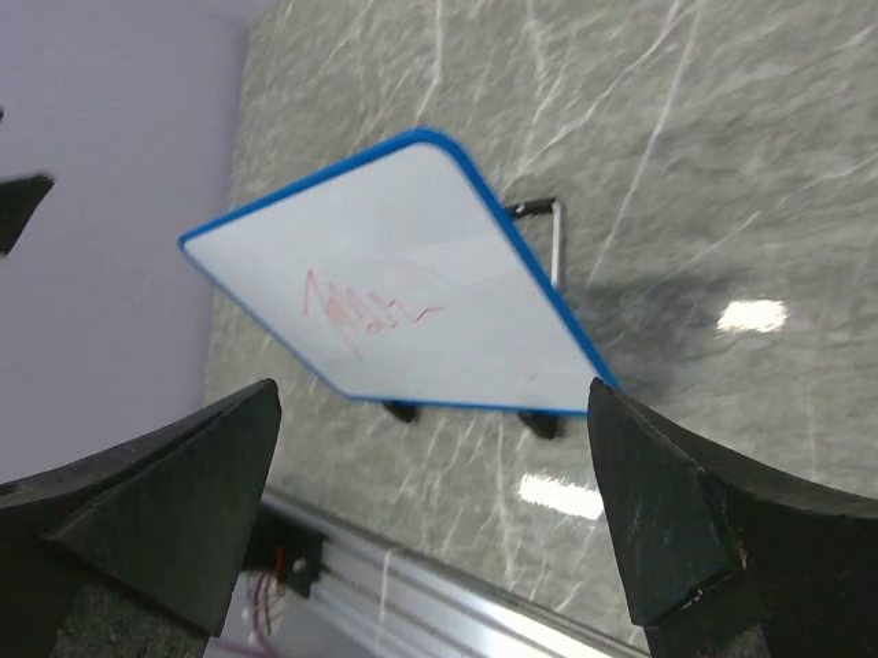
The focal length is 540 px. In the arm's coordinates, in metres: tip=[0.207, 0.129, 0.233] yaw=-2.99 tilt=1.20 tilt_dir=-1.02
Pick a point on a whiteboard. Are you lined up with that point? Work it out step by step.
Whiteboard: at (386, 266)
Spot straight below the gripper: (726, 403)
Gap right in the image ≈ -0.132 m
Gap up in the image ≈ 0.079 m
Image right, in the arm's axes = (cos(yaw), sin(yaw)) = (cos(-2.99), sin(-2.99)) = (-0.989, -0.151)
Image up, in the arm's axes = (-sin(yaw), cos(yaw)) = (0.151, -0.989)
Move = gap right * image right + gap up * image up = -0.132 * (-0.989, -0.151) + 0.079 * (0.151, -0.989) = (0.142, -0.058) m
Goal = tip + move = (0.207, 0.129) + (0.142, -0.058) = (0.349, 0.071) m
Length of the move = sqrt(0.142^2 + (-0.058)^2) = 0.153 m
Lined up (within 0.02 m)? 0.153 >= 0.02, so no
